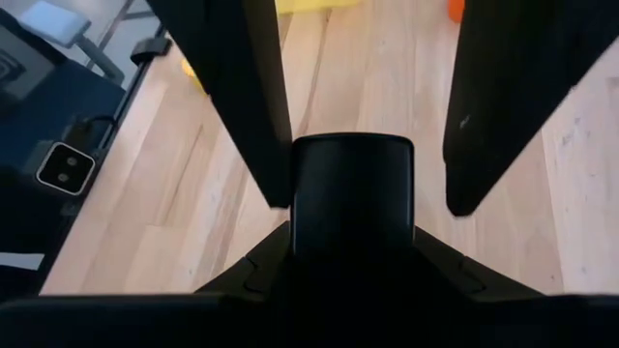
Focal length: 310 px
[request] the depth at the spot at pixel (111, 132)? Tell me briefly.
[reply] It's roughly 363 millimetres from the lens.
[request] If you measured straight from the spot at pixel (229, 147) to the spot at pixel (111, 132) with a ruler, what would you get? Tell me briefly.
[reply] They're about 166 millimetres apart.
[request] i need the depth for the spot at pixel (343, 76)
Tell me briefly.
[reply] Roughly 308 millimetres from the viewpoint.
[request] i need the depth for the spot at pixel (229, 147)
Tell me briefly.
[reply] About 306 millimetres.
